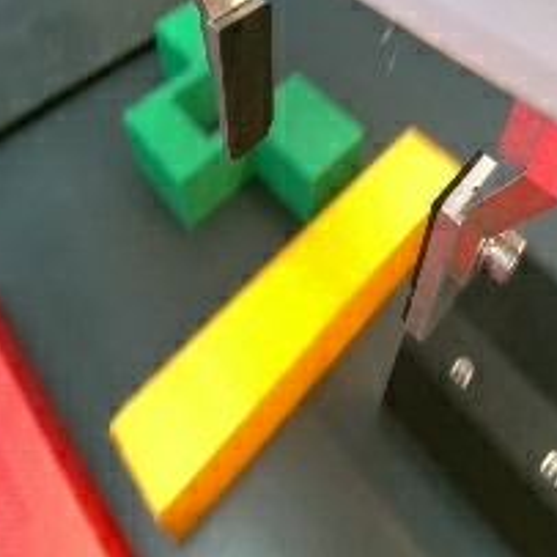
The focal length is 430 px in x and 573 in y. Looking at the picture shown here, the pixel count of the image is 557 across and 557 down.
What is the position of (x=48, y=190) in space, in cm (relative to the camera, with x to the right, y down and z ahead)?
(-14.8, -4.2, 28.4)

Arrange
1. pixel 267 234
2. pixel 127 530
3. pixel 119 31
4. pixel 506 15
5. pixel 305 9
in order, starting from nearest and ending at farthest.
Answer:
1. pixel 506 15
2. pixel 127 530
3. pixel 267 234
4. pixel 119 31
5. pixel 305 9

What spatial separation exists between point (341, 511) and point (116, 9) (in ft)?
1.014

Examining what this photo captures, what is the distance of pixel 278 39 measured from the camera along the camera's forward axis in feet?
1.168

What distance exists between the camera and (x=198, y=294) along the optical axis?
0.246 m

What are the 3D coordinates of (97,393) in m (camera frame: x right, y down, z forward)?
(-0.092, 0.044, 0.220)

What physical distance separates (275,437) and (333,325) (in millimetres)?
50

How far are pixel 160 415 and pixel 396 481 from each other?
109mm

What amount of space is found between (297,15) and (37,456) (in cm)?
32.5

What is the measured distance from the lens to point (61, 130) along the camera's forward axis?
31.0 centimetres

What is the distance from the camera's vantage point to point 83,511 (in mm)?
143

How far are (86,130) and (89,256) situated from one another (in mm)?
87

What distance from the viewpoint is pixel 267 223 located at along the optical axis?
0.268 metres

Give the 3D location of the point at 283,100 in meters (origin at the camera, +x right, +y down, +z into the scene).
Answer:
(0.004, -0.084, 0.272)

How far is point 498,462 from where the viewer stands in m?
0.159

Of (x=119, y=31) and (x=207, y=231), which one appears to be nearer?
(x=207, y=231)

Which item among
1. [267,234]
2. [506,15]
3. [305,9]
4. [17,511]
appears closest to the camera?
[506,15]

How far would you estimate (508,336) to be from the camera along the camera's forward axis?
0.213m

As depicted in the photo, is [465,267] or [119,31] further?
[119,31]

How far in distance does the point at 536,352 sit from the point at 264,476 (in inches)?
5.57

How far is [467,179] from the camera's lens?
11.1 centimetres

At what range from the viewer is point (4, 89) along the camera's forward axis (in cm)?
30.0

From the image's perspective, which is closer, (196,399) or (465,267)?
(465,267)
